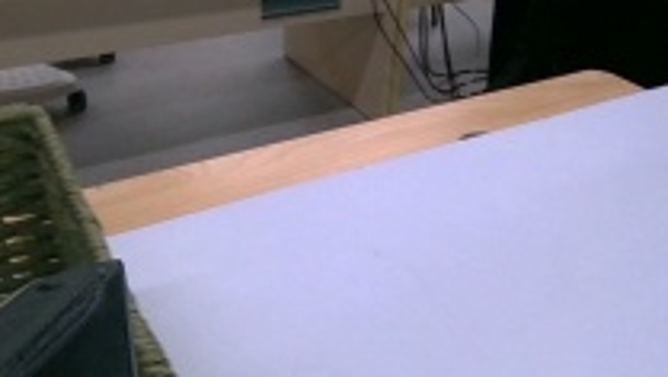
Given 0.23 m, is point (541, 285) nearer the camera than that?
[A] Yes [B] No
B

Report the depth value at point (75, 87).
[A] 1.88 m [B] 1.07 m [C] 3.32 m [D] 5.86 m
A

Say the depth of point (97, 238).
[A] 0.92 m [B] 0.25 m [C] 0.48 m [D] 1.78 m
B

